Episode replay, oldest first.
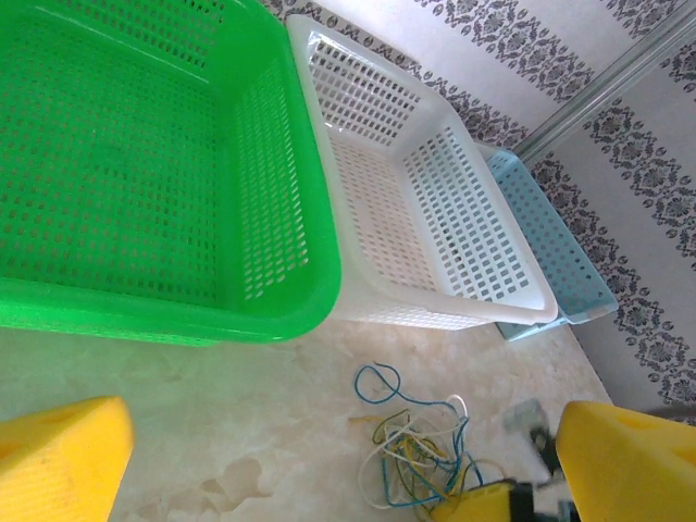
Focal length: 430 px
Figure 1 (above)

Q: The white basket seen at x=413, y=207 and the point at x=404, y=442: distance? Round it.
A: About 31 centimetres.
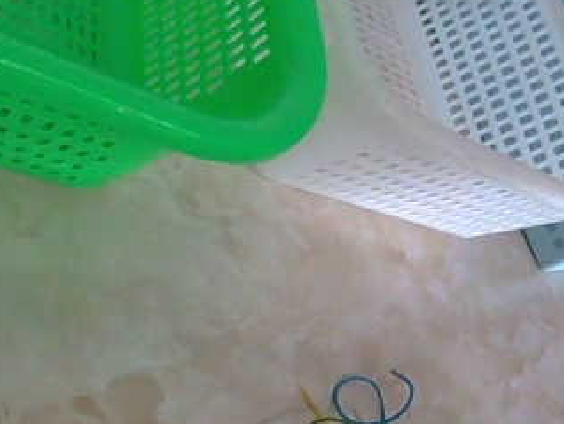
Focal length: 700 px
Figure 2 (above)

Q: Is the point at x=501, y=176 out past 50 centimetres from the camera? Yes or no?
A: no
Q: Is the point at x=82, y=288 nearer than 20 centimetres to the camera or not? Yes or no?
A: no
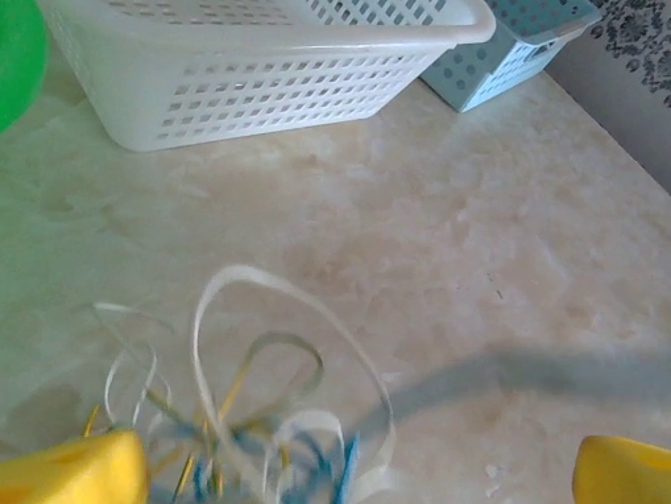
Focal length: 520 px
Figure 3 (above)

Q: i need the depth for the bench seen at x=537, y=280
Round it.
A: I'd estimate 37 centimetres.
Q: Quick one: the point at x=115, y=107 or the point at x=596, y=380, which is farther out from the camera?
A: My answer is the point at x=596, y=380.
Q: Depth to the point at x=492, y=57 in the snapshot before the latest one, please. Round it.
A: The point at x=492, y=57 in the snapshot before the latest one sits about 52 centimetres away.
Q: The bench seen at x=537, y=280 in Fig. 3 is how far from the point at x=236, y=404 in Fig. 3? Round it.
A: Roughly 24 centimetres in a straight line.
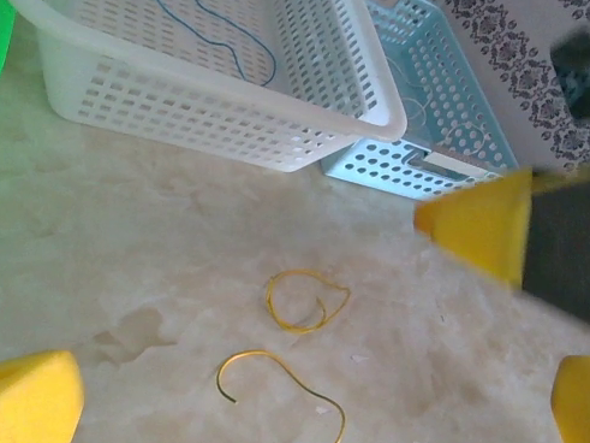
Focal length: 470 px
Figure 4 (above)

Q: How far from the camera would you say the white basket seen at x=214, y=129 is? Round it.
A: 32 centimetres, roughly.
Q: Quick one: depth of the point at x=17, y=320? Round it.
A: Approximately 24 centimetres.
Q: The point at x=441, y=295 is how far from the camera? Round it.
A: The point at x=441, y=295 sits about 44 centimetres away.
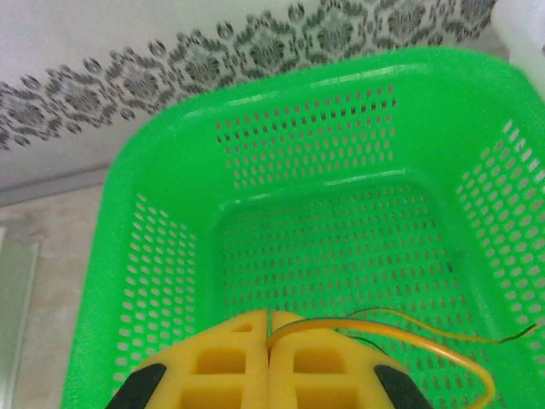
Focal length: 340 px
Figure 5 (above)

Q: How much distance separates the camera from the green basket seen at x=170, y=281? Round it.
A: It's about 23 centimetres away.
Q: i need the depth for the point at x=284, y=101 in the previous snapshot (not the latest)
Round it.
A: 28 centimetres or so.
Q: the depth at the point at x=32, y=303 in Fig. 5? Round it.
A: Its depth is about 29 centimetres.
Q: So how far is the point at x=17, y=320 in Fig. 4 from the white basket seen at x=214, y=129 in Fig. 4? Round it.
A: I'd say 16 centimetres.
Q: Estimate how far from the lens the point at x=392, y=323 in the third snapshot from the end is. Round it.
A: 29 centimetres from the camera.
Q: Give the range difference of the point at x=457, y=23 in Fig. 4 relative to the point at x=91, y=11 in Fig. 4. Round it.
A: 43 centimetres behind.
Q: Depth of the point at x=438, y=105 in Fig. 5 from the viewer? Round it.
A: Estimated at 22 centimetres.
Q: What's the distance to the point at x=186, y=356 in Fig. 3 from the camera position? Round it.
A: Approximately 24 centimetres.
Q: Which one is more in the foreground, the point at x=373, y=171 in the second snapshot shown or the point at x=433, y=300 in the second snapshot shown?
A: The point at x=373, y=171 in the second snapshot shown sits closer.
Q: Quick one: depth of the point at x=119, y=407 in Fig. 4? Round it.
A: That's 25 centimetres.
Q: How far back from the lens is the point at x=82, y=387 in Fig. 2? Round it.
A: Approximately 25 centimetres.
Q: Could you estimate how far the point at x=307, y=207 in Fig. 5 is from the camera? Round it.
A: 28 centimetres from the camera.
